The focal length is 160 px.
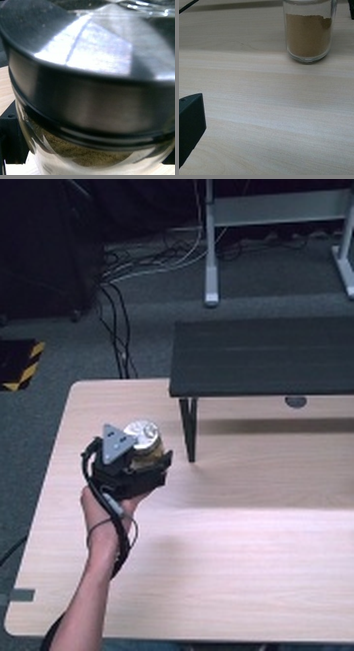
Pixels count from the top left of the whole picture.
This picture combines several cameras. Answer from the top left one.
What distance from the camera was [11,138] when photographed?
72mm

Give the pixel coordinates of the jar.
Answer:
[107, 90]

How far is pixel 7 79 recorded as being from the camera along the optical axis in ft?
1.283

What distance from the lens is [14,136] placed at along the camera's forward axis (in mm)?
72

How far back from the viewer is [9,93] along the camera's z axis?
0.355 meters

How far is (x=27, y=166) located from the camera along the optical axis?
24.4 cm
